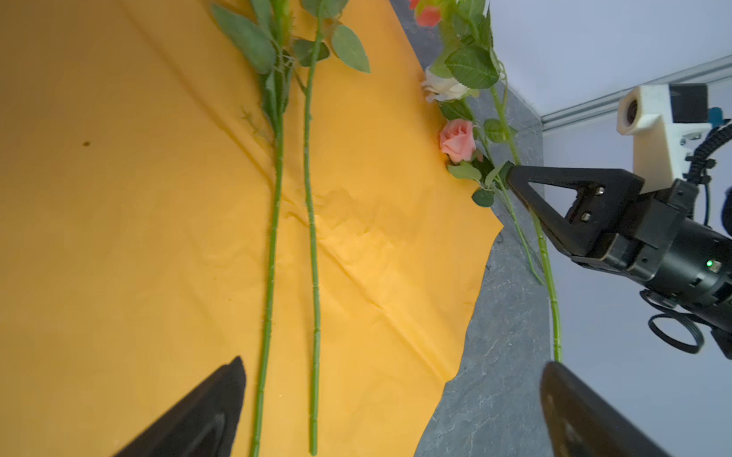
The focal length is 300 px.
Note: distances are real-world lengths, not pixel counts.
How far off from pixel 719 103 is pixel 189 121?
0.844 metres

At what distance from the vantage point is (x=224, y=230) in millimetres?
242

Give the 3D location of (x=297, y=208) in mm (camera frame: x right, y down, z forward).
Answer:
(-62, -18, 282)

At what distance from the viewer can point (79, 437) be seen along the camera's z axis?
190 mm

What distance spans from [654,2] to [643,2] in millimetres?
16

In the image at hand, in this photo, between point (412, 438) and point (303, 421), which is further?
point (412, 438)

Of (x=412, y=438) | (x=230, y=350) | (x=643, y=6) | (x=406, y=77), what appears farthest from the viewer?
(x=643, y=6)

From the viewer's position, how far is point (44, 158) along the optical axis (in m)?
0.185

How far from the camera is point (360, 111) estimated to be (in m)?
0.335

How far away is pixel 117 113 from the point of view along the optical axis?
0.673 ft

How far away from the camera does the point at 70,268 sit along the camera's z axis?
190 millimetres

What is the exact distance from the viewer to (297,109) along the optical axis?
0.287 metres

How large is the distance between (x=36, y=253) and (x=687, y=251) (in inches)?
15.93

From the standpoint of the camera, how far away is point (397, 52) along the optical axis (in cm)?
38.2

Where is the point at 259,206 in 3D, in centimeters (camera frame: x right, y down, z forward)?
(-8.9, -1.8, 26.0)

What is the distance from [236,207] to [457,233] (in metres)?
0.308

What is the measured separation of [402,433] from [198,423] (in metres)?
0.324

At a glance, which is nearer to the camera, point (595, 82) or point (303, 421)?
point (303, 421)

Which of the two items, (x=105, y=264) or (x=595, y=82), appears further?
(x=595, y=82)

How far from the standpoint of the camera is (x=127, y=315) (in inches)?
8.07

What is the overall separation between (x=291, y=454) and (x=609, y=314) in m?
0.652

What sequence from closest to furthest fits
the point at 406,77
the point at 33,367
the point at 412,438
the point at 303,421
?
the point at 33,367 < the point at 303,421 < the point at 412,438 < the point at 406,77

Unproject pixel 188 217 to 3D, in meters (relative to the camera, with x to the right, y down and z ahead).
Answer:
(-0.129, -0.008, 0.228)
